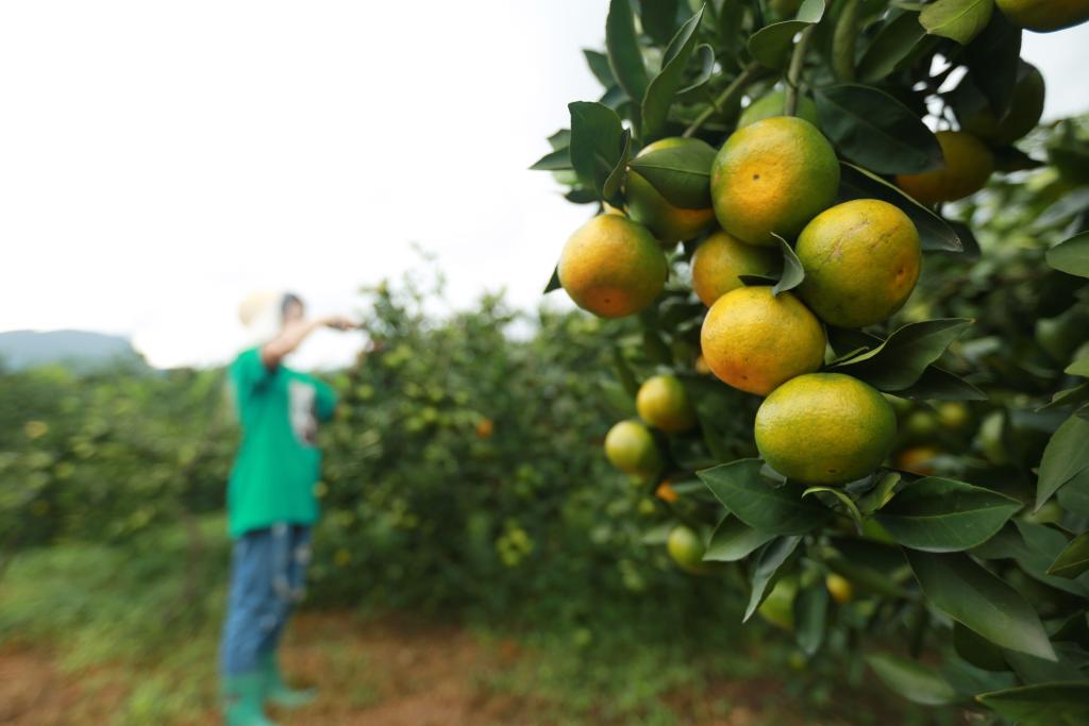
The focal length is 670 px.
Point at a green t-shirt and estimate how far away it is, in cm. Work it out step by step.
Position in the image: (274, 444)
Edge pixels: (270, 525), (281, 366)
Size in pixels = √((281 − 270)² + (525 − 366)²) = 159 px
Physical size ≈ 59.1 cm
Depth = focal length × physical size / size in pixels = 670 × 59.1 / 159 = 249.0 cm
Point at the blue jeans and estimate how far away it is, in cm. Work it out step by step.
Position in the image: (263, 593)
Edge pixels: (233, 675), (286, 524)
Size in pixels = √((286 − 233)² + (675 − 524)²) = 160 px
Physical size ≈ 57.0 cm
Depth = focal length × physical size / size in pixels = 670 × 57.0 / 160 = 238.7 cm
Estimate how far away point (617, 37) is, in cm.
85.4
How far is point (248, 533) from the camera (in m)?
2.418
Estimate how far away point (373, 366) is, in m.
2.504
